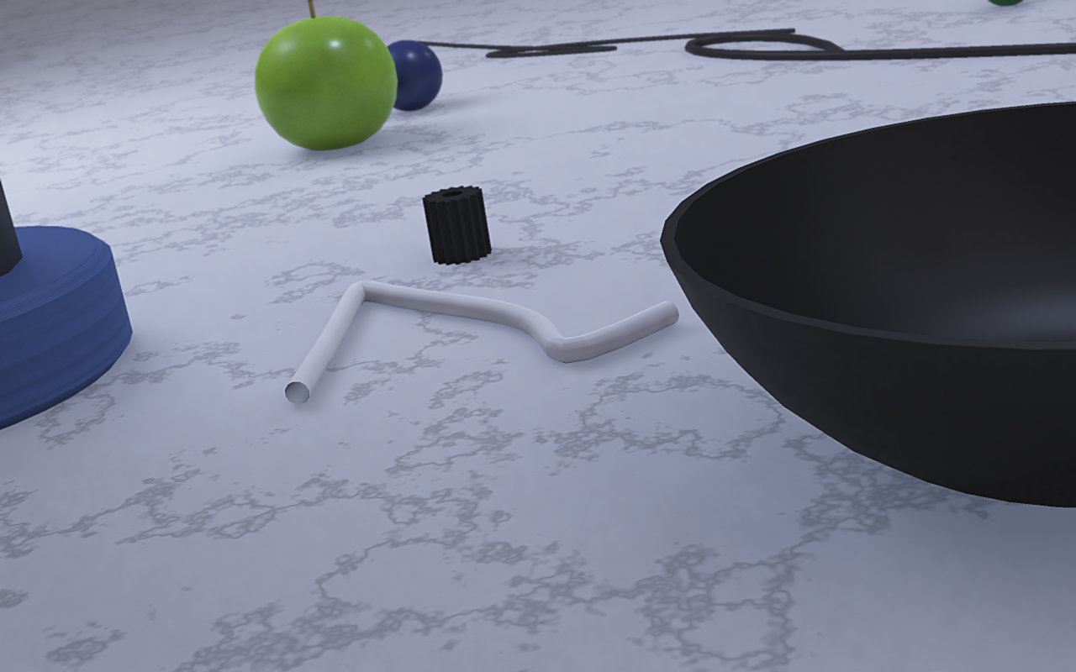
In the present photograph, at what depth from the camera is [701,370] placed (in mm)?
358

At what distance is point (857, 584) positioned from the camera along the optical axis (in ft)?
0.83

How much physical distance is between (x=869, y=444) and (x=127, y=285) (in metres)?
0.34

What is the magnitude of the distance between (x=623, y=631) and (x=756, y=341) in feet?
0.19

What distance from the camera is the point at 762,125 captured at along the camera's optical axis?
0.62 metres

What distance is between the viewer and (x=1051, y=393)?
0.705 ft

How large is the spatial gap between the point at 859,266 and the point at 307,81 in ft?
1.28

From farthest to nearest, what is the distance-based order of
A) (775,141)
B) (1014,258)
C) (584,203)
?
(775,141), (584,203), (1014,258)

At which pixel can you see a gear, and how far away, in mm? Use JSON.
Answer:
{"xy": [457, 225], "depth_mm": 478}

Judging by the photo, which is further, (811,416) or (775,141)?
(775,141)

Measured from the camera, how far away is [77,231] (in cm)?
45.8

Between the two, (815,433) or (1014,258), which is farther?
(1014,258)

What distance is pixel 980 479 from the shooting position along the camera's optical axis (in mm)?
245

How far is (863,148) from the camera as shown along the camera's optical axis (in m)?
0.36

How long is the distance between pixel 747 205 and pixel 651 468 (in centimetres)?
7.2

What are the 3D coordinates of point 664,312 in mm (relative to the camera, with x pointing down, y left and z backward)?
(-7, -36, -388)

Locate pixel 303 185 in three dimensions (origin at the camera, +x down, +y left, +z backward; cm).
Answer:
(-7.0, 10.9, -64.0)

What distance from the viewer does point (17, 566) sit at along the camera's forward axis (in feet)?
1.01
